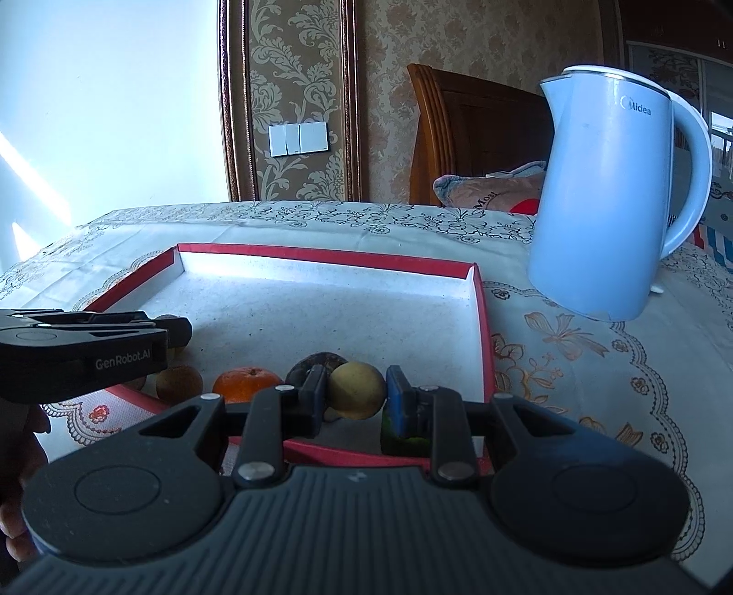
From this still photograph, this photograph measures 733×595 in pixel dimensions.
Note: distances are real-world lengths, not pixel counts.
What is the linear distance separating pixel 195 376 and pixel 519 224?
1.603 ft

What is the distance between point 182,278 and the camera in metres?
0.340

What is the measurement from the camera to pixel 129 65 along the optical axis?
0.616 meters

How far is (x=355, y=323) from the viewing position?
0.266 m

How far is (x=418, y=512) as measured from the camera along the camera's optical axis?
46 millimetres

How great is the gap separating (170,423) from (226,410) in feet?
0.057

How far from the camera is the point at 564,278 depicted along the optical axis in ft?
0.922

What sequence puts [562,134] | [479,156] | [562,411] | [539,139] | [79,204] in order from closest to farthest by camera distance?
[562,411]
[562,134]
[79,204]
[479,156]
[539,139]

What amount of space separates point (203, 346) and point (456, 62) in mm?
1370

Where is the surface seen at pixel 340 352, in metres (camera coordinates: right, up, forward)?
(-0.012, -0.045, 0.239)

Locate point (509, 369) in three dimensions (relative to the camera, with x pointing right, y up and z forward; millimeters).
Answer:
(106, -56, 217)

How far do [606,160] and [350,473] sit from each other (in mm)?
308

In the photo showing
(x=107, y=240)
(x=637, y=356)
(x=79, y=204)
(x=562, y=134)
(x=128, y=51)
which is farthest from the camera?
(x=79, y=204)

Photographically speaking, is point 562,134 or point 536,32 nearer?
point 562,134

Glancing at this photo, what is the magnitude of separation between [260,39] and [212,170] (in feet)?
1.300

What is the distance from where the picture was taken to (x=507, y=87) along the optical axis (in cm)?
122.6

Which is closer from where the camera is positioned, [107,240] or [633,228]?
[633,228]

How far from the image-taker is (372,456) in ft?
0.401

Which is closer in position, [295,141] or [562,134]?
[562,134]

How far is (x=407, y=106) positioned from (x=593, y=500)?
1.253 meters

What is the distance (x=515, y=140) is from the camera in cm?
126.2

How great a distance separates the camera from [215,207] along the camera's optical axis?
0.611 metres

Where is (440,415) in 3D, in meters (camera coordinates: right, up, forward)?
(0.021, -0.031, 0.079)
